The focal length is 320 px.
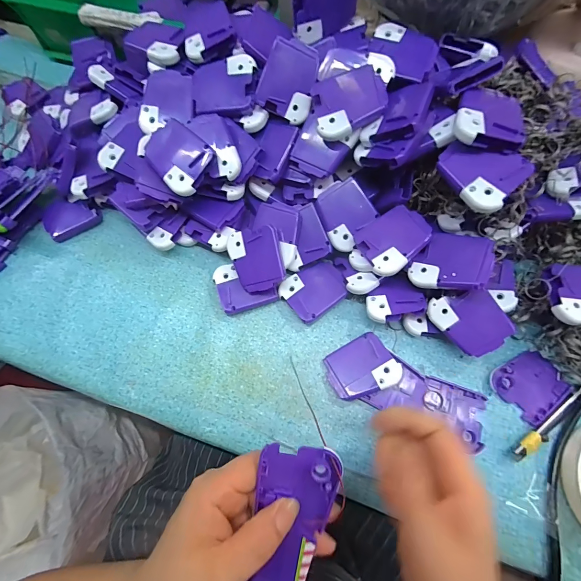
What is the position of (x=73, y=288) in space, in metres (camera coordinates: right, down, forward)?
(-0.234, -0.002, 0.341)

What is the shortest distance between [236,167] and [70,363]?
0.26 metres

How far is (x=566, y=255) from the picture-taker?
10.91 inches

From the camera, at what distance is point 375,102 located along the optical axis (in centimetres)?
26.9

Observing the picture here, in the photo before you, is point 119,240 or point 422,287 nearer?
point 422,287

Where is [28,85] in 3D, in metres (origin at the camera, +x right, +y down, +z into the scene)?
(-0.343, -0.269, 0.415)

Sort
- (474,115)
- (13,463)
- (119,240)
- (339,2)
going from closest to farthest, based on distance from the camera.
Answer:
(474,115) < (339,2) < (119,240) < (13,463)

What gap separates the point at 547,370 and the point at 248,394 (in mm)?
283

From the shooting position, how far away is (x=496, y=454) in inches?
10.88

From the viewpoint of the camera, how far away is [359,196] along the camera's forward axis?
30.8 cm

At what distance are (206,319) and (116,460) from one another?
518 mm

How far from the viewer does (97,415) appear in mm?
675

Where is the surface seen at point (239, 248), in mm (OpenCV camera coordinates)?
(-51, -42, 314)

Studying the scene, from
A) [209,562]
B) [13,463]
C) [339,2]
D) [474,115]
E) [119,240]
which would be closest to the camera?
[209,562]

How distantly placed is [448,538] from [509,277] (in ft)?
0.71

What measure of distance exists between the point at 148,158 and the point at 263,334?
0.20 m

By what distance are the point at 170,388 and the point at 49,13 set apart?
1.583 feet

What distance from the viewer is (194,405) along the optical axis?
0.30 m

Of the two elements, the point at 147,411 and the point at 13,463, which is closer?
the point at 147,411

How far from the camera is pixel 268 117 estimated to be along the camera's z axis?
1.024 feet

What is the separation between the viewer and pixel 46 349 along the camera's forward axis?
32.2 centimetres

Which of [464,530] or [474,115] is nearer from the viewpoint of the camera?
[464,530]

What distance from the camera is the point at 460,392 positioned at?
0.29m
